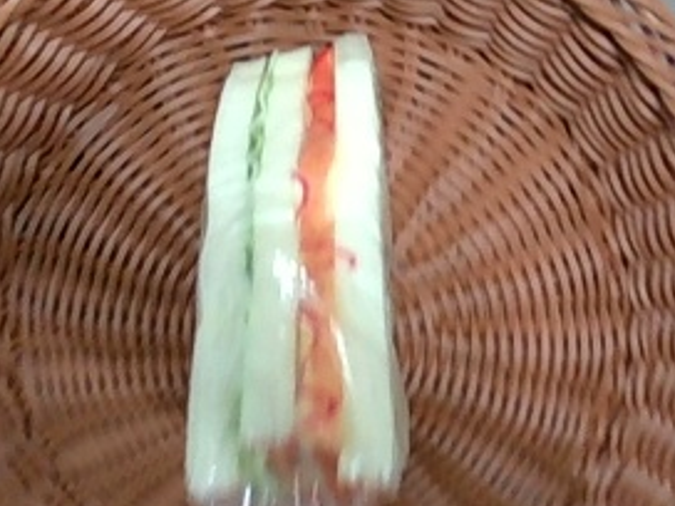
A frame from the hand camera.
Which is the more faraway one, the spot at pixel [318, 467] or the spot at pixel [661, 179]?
the spot at pixel [661, 179]
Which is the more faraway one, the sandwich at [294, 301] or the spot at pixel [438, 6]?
the spot at pixel [438, 6]
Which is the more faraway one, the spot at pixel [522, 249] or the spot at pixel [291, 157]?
the spot at pixel [522, 249]
